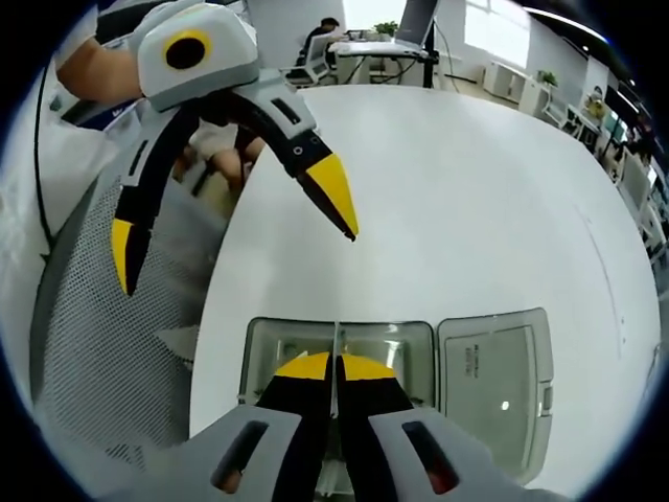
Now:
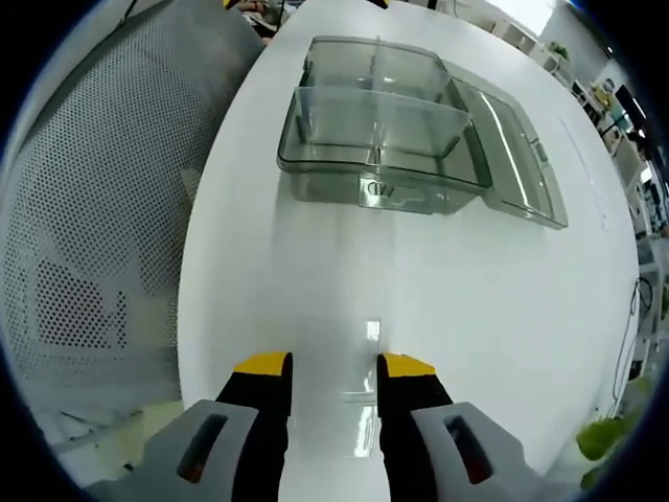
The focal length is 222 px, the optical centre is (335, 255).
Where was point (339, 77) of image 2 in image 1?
[301, 344]
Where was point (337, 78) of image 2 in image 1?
[299, 347]
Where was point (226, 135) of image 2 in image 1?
[199, 411]
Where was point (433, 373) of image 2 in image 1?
on the gripper
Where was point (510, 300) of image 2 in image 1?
out of view
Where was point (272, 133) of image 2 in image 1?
hidden
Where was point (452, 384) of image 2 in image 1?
out of view
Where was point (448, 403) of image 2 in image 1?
on the gripper
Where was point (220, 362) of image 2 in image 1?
out of view
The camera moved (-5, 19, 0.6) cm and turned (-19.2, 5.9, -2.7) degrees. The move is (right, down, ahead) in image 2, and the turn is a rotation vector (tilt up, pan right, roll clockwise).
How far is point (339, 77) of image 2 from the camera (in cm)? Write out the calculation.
In image 1: (301, 344)
Lens distortion: too large to triangulate
Depth ≈ 17.0 cm
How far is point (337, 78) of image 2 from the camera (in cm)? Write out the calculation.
In image 1: (299, 347)
Lens distortion: too large to triangulate
Depth ≈ 16.9 cm
